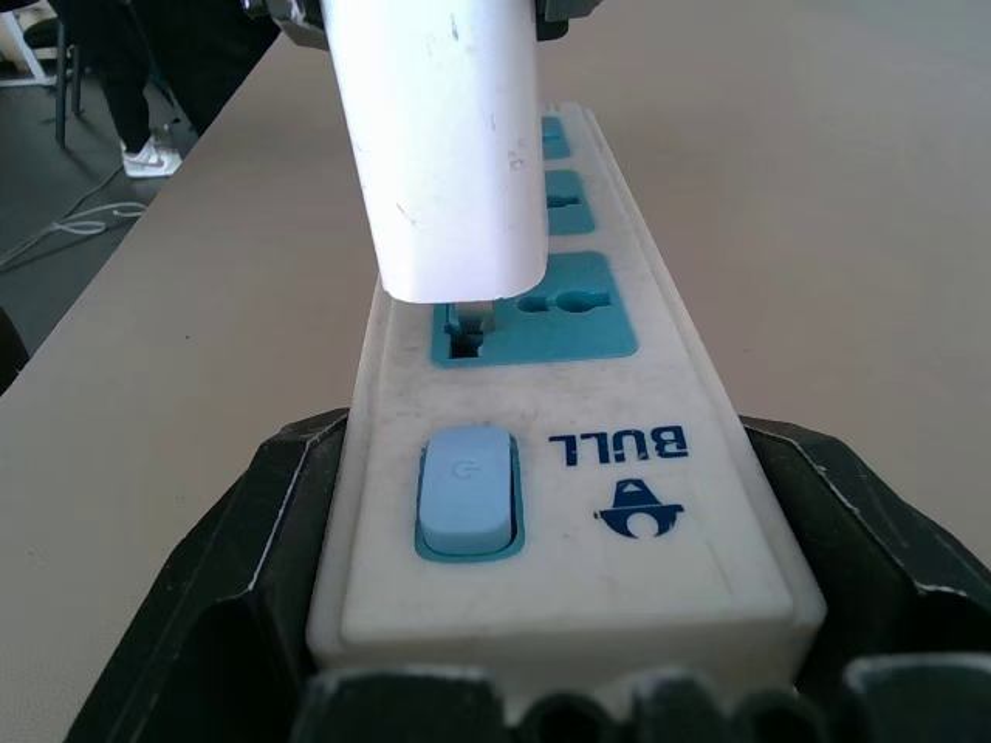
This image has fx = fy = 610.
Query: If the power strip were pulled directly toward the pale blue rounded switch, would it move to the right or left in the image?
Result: left
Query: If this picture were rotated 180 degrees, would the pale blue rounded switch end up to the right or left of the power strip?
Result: right
